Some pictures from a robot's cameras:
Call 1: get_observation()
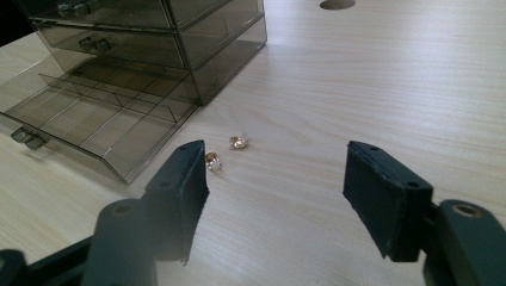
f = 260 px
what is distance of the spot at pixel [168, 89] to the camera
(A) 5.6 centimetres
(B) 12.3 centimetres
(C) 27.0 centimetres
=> C
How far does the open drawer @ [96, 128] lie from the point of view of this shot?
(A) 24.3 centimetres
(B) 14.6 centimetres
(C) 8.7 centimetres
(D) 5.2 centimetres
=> A
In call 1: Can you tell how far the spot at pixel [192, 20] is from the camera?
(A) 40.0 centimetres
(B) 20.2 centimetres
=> B
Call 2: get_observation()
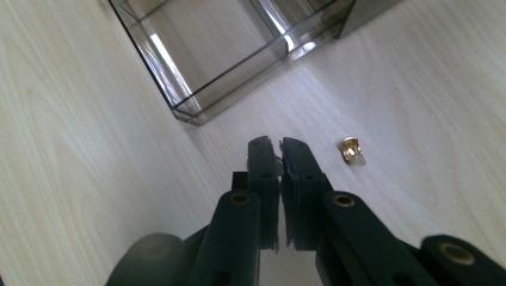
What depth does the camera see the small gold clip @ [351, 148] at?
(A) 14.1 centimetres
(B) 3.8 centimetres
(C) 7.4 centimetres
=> A
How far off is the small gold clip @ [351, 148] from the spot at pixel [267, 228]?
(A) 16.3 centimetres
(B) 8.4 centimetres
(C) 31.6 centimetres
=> B
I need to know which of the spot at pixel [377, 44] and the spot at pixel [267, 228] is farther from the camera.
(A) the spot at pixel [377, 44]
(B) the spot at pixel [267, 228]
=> A
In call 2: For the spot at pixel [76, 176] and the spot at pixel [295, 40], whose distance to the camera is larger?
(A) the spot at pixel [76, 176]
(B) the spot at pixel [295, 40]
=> A
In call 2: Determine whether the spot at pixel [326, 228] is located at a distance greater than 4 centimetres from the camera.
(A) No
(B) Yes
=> B
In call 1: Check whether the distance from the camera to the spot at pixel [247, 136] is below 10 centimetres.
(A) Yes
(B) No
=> B
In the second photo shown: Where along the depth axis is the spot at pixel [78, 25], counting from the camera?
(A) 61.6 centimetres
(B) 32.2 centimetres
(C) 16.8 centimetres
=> C
